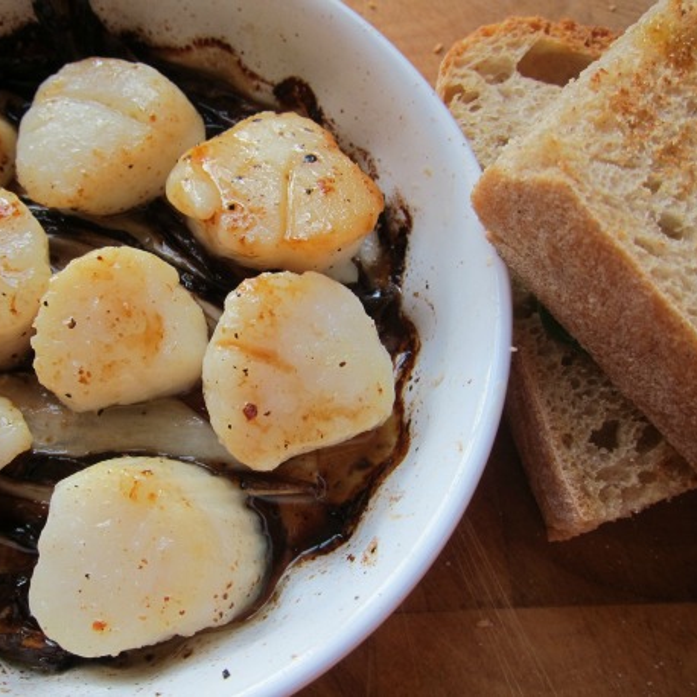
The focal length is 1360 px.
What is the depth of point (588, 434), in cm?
28.3
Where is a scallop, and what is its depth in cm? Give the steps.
Pixel: (145, 554)
Opposite edges: (29, 591), (260, 524)
Apparent size = sqrt((260 - 29)**2 + (591 - 524)**2) = 241 px
Actual size ~ 4.3 cm
Depth = focal length * actual size / apparent size = 1360 * 4.3 / 241 = 24.3 cm
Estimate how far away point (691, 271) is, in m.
0.27
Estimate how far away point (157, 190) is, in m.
0.28
